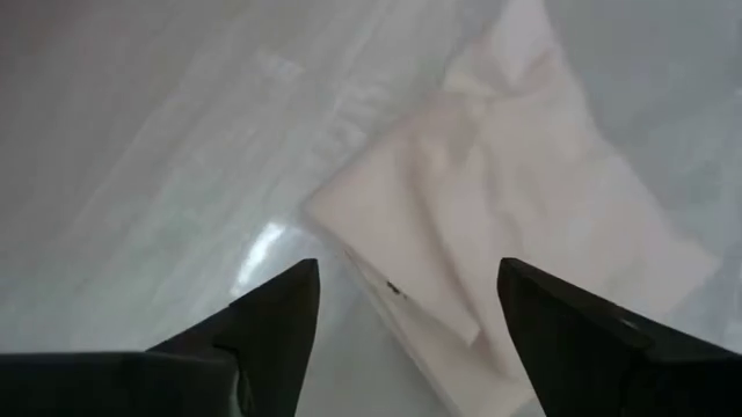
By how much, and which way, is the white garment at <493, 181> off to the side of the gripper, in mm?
Should be 42 millimetres right.

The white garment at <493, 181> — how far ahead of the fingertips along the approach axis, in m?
Roughly 0.065 metres.

